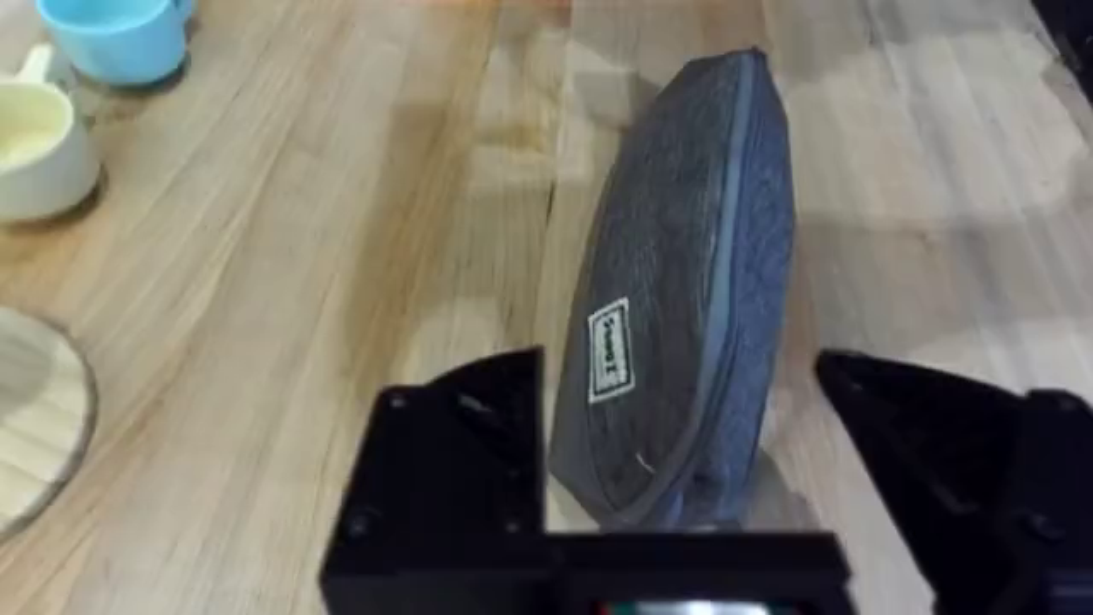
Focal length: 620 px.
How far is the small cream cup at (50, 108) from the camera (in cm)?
26.6
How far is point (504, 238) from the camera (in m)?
0.303
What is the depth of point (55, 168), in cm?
24.8
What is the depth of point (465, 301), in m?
0.280
